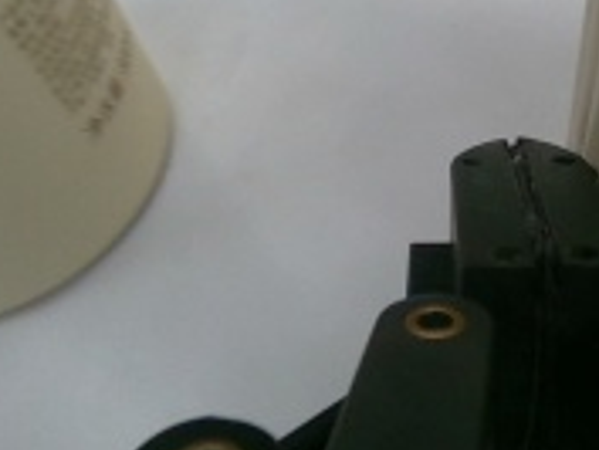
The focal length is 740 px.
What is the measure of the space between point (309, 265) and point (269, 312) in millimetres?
12

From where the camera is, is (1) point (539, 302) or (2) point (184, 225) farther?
(2) point (184, 225)

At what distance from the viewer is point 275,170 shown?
164mm

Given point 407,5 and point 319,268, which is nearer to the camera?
point 319,268

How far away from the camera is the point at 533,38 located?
0.544 ft

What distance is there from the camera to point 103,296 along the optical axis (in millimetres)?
159

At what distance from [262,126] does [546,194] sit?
95 mm

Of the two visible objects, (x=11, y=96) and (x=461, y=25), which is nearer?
(x=11, y=96)

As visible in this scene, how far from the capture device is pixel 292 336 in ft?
0.475

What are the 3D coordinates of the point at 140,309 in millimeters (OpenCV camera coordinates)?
(-30, 16, 155)

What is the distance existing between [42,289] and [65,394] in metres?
0.021

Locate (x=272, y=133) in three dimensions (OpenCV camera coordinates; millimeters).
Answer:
(-5, -21, 169)

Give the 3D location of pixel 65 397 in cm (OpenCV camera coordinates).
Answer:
(-4.2, 3.1, 15.0)

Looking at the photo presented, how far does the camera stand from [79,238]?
0.154m

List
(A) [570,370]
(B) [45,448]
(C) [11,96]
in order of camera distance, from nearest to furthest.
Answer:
(A) [570,370], (C) [11,96], (B) [45,448]

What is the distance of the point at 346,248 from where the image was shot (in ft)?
0.495

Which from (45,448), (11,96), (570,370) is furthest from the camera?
(45,448)

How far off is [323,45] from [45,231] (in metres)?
0.075

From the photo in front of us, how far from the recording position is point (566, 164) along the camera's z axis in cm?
9.3

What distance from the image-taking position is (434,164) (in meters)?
0.155

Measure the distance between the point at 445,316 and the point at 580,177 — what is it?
31 mm

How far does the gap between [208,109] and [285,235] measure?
0.131 feet

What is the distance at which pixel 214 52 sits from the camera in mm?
185
